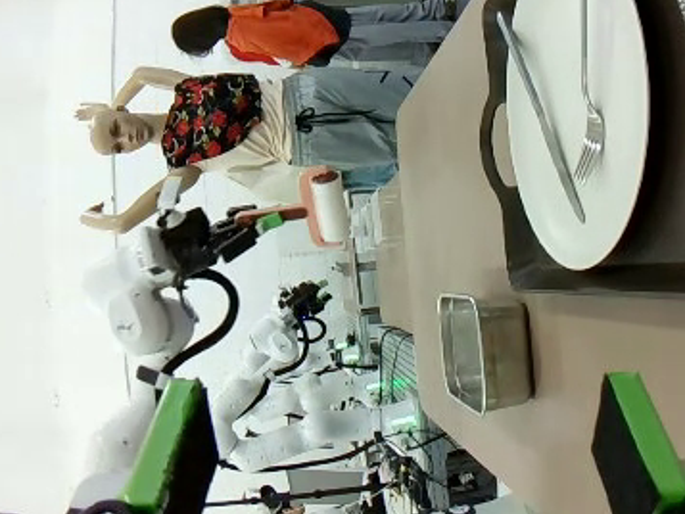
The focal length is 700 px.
Identify the one closer to the camera: the spot at pixel 35,252 or the spot at pixel 388,415. Return JSON.
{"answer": "spot at pixel 388,415"}
In this picture, how far from the camera is the spot at pixel 438,505? Use feet. Return JSON.
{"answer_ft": 7.2}
Depth to the spot at pixel 18,488, please. Use feet. Return JSON.
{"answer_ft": 13.3}
Give the depth of the spot at pixel 618,313 relative to the camera. Use feet. Return JSON.
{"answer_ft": 1.6}
